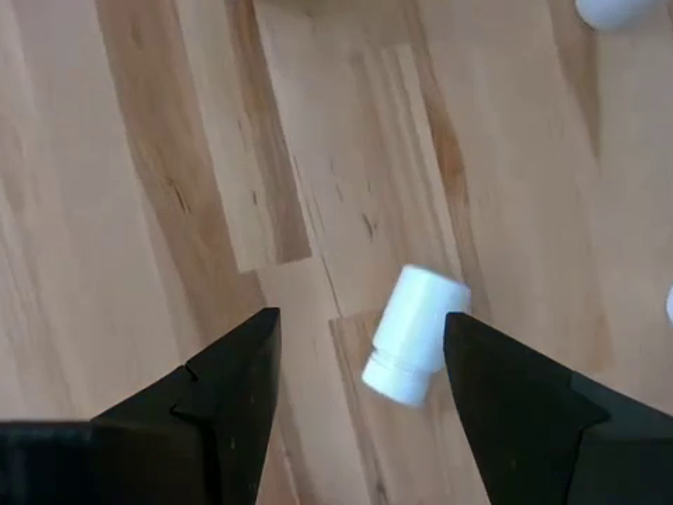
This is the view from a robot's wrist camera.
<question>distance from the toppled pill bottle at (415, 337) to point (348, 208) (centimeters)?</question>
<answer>around 9.3 cm</answer>
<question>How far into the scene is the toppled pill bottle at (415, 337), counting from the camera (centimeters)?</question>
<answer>around 24.8 cm</answer>
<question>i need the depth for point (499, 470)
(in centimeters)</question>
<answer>around 8.0 cm</answer>
